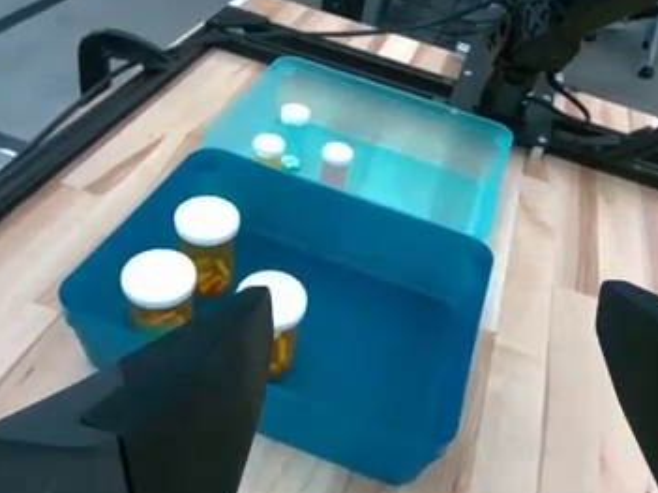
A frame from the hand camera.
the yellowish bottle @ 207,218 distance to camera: 43.8 cm
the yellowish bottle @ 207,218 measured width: 3.8 cm
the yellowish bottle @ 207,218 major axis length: 7.8 cm
